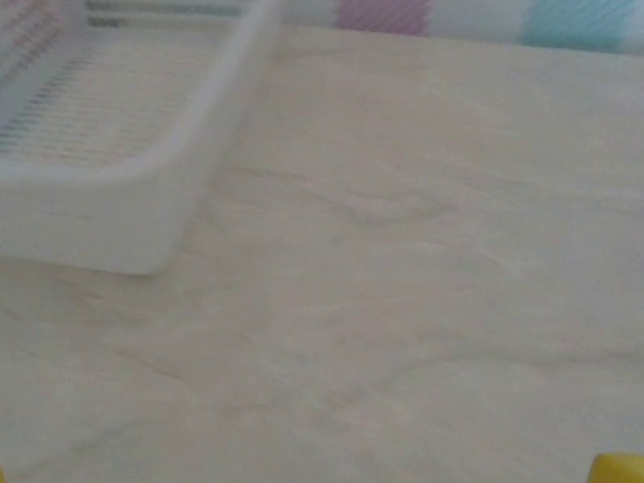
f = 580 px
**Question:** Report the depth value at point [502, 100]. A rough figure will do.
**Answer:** 463 millimetres from the camera.

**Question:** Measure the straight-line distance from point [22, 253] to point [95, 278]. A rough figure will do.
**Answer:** I get 43 millimetres.

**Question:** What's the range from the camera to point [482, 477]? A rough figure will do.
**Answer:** About 247 millimetres.

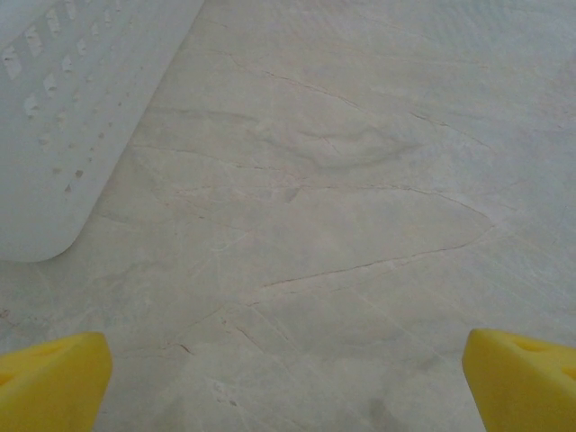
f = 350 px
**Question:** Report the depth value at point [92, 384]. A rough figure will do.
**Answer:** 86 millimetres from the camera.

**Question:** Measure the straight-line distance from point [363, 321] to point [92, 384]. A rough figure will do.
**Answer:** I get 99 millimetres.

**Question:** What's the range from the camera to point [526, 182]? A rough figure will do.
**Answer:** About 192 millimetres.

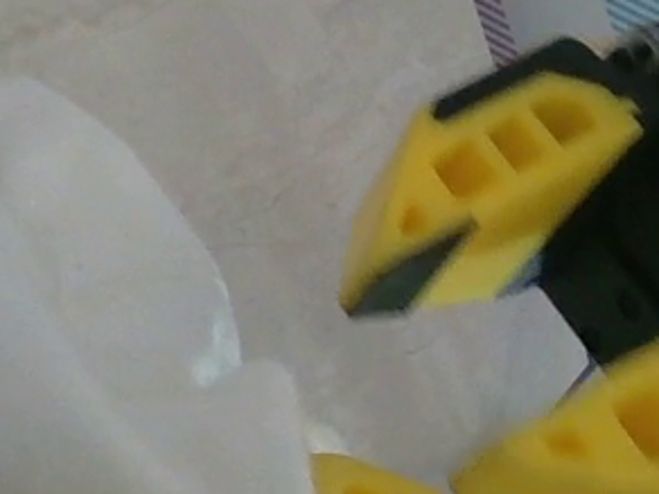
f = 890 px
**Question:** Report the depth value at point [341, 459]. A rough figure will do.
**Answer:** 91 millimetres from the camera.

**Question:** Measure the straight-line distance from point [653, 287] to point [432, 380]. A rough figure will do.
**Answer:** I get 405 millimetres.

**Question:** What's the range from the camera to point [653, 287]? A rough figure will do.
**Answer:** About 195 millimetres.

